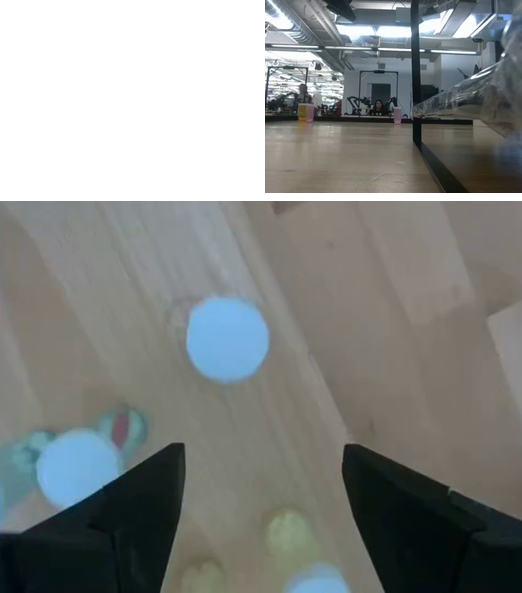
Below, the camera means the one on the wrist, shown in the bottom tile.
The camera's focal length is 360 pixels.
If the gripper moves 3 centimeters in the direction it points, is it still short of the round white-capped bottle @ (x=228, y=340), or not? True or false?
False.
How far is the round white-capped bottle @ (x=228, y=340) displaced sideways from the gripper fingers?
Left by 1.4 centimeters.
